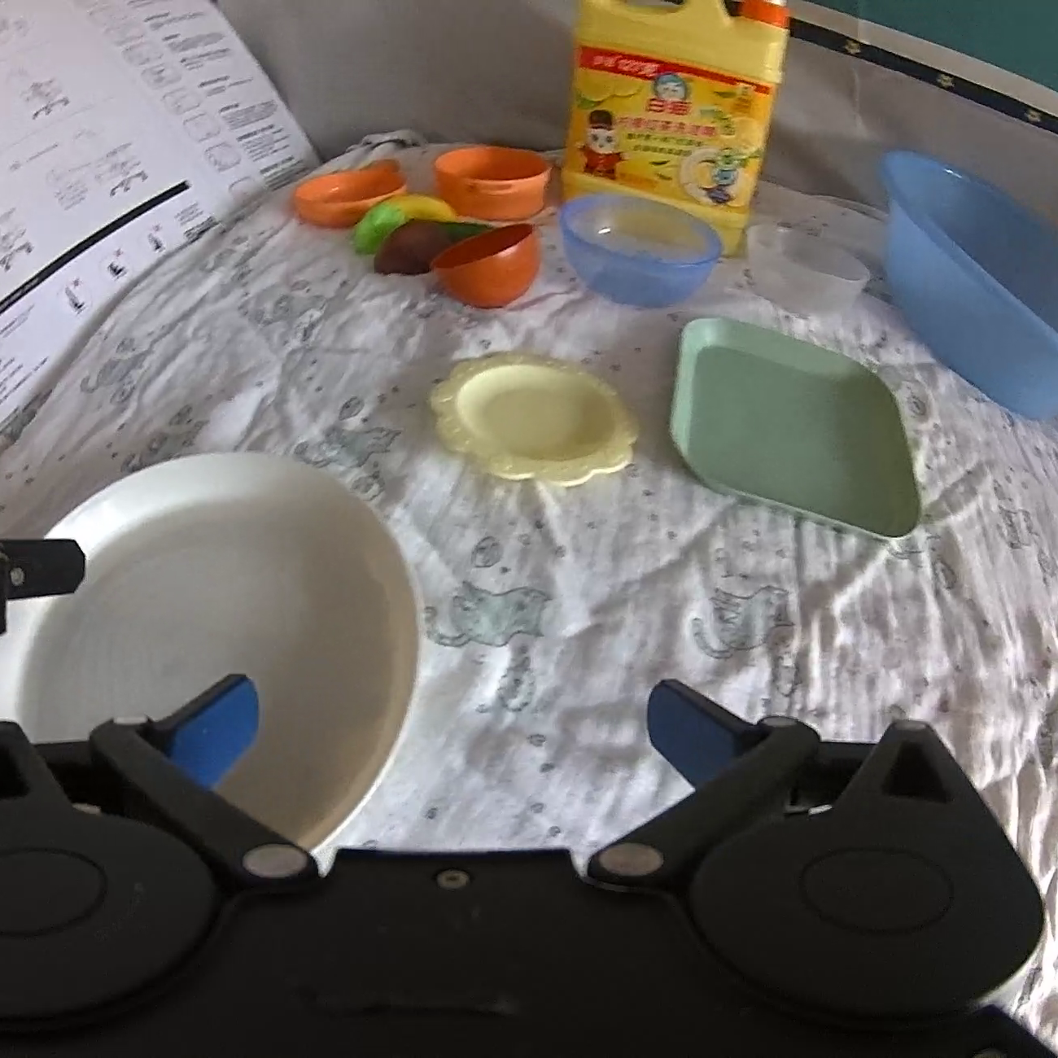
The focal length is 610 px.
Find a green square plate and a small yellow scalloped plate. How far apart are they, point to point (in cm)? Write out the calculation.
Green square plate: pixel (794, 424), depth ≈ 28.4 cm
Small yellow scalloped plate: pixel (533, 416), depth ≈ 28.4 cm
Offset in the image plane ≈ 14.6 cm
Depth offset = 28.4 - 28.4 = 0.0 cm
Distance = sqrt(offset in the image plane^2 + depth offset^2) = sqrt(14.6^2 + 0.0^2) = 14.6 cm
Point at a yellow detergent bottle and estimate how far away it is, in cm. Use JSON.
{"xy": [672, 107], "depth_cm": 31.8}
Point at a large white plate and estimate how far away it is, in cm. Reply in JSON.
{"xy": [216, 570], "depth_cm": 23.5}
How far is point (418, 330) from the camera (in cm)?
33.0
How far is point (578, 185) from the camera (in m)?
0.403
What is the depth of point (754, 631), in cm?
21.6
